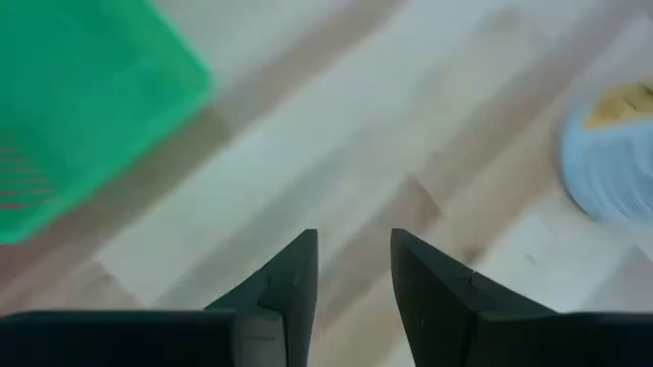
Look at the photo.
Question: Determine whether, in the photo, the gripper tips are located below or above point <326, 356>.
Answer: The gripper tips appear above point <326, 356> in the photo.

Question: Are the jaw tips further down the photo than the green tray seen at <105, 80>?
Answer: Yes.

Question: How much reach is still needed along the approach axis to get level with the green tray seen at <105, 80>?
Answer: 0.108 meters along the approach axis.

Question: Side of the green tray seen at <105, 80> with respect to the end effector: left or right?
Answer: I'm going with left.

